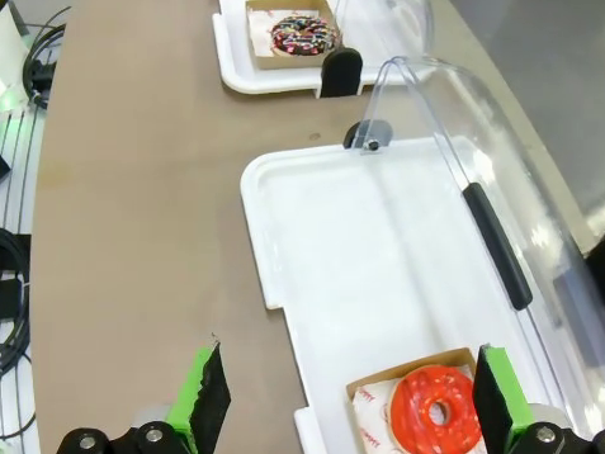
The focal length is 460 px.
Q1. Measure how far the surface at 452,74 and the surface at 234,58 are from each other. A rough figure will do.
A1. A string stretched from the surface at 452,74 to the surface at 234,58 would measure 0.32 m.

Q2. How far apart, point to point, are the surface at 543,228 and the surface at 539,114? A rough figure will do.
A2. From the surface at 543,228 to the surface at 539,114 it is 1.98 m.

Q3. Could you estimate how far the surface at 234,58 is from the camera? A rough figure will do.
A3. The scene depth at the surface at 234,58 is 0.60 m.

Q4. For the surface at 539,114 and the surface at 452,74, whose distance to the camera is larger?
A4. Of the two, the surface at 539,114 and the surface at 452,74, the farther is the surface at 539,114.

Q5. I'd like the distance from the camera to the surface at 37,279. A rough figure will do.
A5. The image puts the surface at 37,279 at a depth of 0.44 m.

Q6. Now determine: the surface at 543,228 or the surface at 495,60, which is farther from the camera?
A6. Between the surface at 543,228 and the surface at 495,60, the greater distance from the camera belongs to the surface at 495,60.

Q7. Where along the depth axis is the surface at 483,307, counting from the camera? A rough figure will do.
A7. From the lens, the surface at 483,307 is about 0.47 m away.

